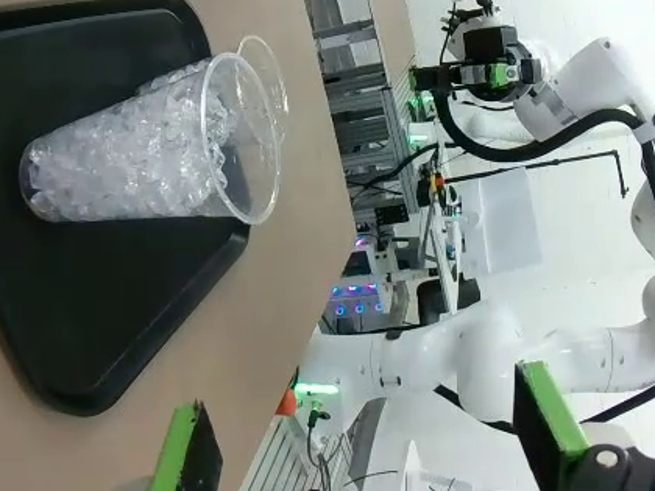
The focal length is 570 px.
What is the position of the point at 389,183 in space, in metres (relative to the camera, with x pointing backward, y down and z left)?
(-2.547, -0.282, -0.279)

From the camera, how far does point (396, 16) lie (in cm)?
246.2

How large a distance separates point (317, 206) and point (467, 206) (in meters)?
1.906

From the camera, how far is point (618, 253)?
12.593 ft

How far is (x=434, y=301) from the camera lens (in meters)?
3.134

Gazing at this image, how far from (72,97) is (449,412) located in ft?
10.226

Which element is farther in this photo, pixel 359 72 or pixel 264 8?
pixel 359 72

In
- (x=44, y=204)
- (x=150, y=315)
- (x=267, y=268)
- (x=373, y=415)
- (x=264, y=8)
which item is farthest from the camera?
(x=373, y=415)

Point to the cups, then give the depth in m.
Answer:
(153, 147), 0.274 m

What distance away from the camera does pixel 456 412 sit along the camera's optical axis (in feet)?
10.233

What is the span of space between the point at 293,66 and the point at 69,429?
61.6 cm

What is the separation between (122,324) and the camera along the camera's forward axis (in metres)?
0.398

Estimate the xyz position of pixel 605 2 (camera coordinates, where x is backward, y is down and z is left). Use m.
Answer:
(-3.117, -1.564, -1.801)

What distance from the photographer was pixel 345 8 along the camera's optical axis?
3.674 metres

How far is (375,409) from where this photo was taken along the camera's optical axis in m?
3.310

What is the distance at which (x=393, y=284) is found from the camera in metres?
2.810

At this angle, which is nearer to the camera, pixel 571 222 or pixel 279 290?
pixel 279 290

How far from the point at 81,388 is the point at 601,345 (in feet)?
2.462
